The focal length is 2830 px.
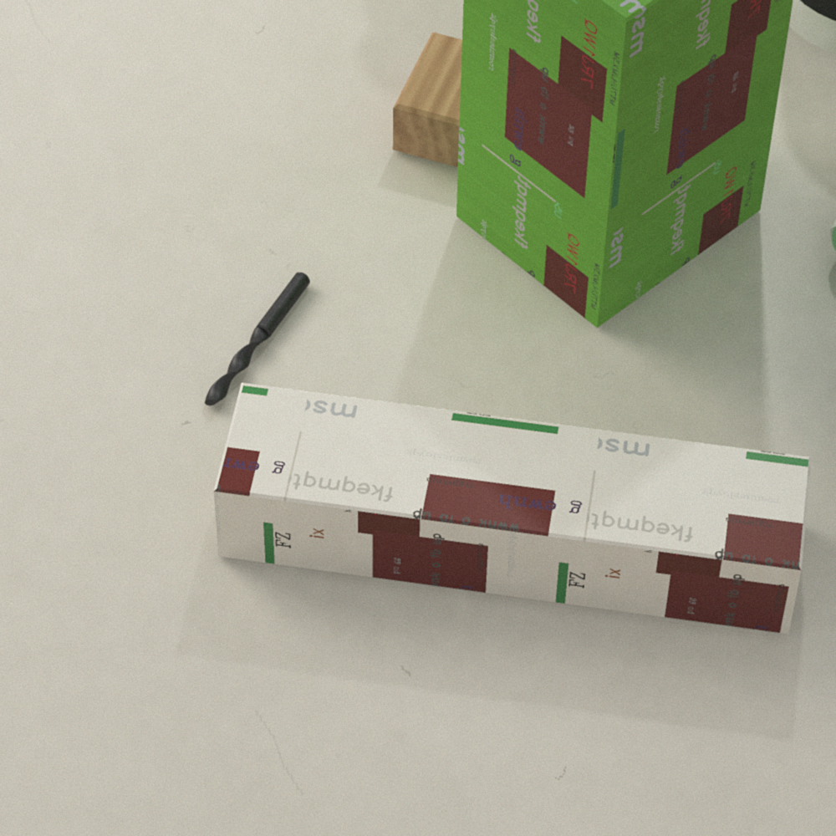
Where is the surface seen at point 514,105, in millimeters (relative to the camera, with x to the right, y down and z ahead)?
(30, -97, 879)

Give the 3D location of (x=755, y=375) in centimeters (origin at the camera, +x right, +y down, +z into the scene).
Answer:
(10.8, -1.3, 90.3)

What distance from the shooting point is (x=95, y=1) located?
3.308 ft

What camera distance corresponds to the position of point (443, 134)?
0.947 meters

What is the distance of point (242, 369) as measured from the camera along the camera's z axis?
0.898m

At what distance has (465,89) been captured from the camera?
896 millimetres

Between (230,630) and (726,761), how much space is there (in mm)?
151

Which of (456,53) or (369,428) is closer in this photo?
(369,428)

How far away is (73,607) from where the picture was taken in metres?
0.844

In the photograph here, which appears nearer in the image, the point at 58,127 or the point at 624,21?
the point at 624,21

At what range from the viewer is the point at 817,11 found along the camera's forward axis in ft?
3.237

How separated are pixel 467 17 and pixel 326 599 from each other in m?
0.184

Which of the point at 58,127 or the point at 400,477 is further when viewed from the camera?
the point at 58,127

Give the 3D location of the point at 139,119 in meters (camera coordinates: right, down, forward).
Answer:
(-0.096, -0.102, 0.971)

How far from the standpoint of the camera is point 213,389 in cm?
89.1

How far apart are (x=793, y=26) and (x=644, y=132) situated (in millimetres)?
167

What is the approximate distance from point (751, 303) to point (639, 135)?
0.093 metres

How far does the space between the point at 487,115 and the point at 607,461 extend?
127 millimetres

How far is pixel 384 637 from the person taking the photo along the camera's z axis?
0.838m

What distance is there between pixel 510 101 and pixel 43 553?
0.200 m

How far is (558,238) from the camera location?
90.2cm
